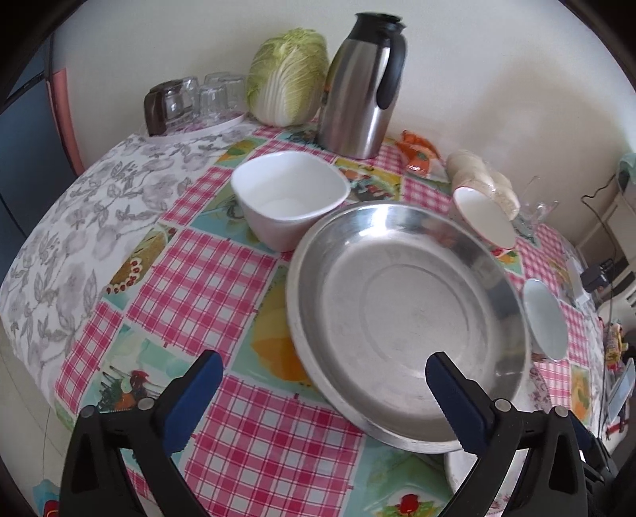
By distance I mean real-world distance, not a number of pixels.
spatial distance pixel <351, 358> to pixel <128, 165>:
48.9 cm
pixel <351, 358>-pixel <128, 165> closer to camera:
pixel <351, 358>
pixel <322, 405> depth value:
18.0 cm
